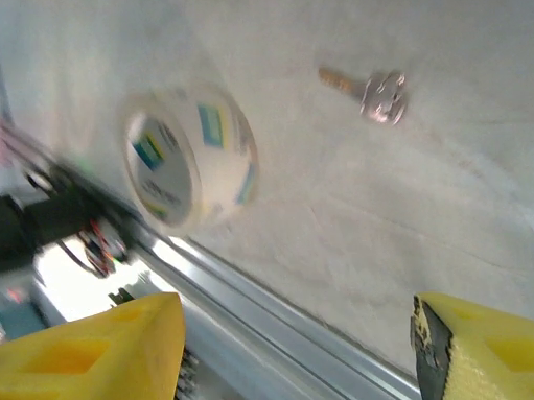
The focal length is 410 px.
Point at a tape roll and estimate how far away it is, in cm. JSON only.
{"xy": [188, 147], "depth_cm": 24.1}
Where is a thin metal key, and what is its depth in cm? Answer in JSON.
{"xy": [381, 97], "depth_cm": 20.3}
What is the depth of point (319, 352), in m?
0.285
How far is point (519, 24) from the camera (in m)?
0.155
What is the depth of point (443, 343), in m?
0.074
